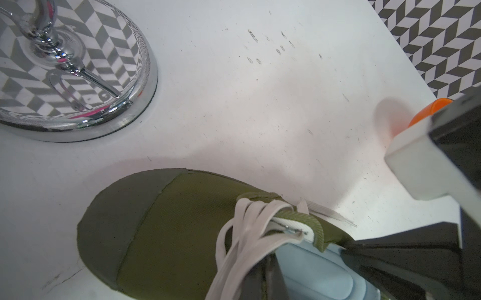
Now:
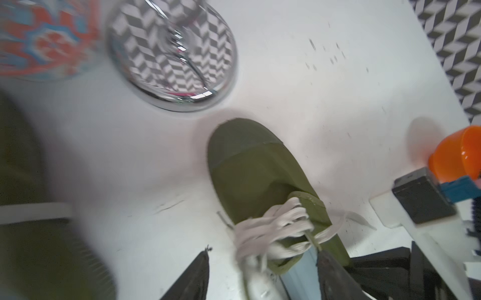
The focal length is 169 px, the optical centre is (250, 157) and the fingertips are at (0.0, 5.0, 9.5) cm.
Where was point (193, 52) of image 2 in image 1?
[87, 56]
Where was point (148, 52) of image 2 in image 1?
[10, 65]
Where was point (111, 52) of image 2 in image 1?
out of view
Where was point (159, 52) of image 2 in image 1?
[31, 65]
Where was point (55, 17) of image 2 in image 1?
out of view
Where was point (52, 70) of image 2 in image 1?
out of view
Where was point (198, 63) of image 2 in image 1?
[107, 70]
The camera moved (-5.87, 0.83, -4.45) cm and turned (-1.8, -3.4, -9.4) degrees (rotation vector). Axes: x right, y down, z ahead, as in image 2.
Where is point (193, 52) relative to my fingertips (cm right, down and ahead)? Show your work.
In image 1: (87, 56)
Lens distortion: small
With the camera's turn undone = (87, 56) rotated by (1.8, 3.4, 9.4) degrees = (120, 30)
Disparity in x = 120 - 193 = -73 px
Pixels from centre = 120 - 250 = -130 px
Depth = (focal length × move right - pixels from centre × move ahead) / disparity = (169 × (-5.87) - (-130) × (-4.45)) / (-73) = (-992.03 - 578.5) / (-73) = -1570.53 / (-73) = 21.5 cm
Right of the camera ≈ -7.4 cm
Down from the camera ≈ -12.6 cm
From the fingertips = (right, down, depth) - fingertips = (-7.4, -12.6, 21.5) - (0.0, 5.0, 9.5) = (-7.4, -17.6, 12.0) cm
Between the fingers? no
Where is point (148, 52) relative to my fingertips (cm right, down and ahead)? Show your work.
In image 1: (10, 65)
Lens distortion: small
With the camera's turn undone = (10, 65) rotated by (1.8, 3.4, 9.4) degrees = (51, 30)
Disparity in x = 51 - 148 = -97 px
Pixels from centre = 51 - 250 = -199 px
Depth = (focal length × move right - pixels from centre × move ahead) / disparity = (169 × (-5.87) - (-199) × (-4.45)) / (-97) = (-992.03 - 885.55) / (-97) = -1877.58 / (-97) = 19.4 cm
Right of the camera ≈ -11.8 cm
Down from the camera ≈ -11.4 cm
From the fingertips = (right, down, depth) - fingertips = (-11.8, -11.4, 19.4) - (0.0, 5.0, 9.5) = (-11.8, -16.4, 9.9) cm
Between the fingers? no
